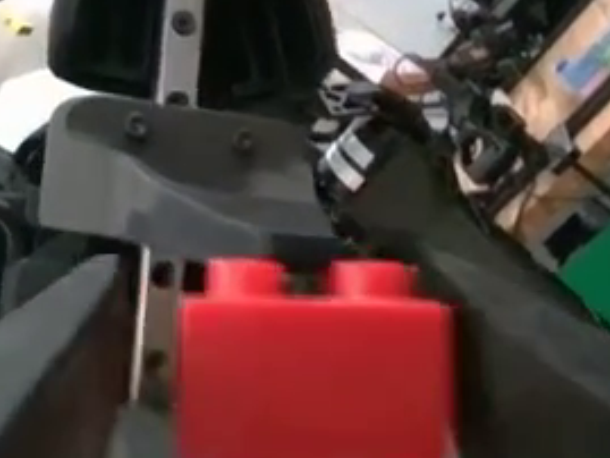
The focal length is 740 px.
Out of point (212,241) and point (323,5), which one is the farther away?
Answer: point (323,5)
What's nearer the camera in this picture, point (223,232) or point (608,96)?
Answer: point (223,232)
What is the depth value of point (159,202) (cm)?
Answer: 13.1 cm
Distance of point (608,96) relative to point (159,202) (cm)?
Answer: 155.0 cm
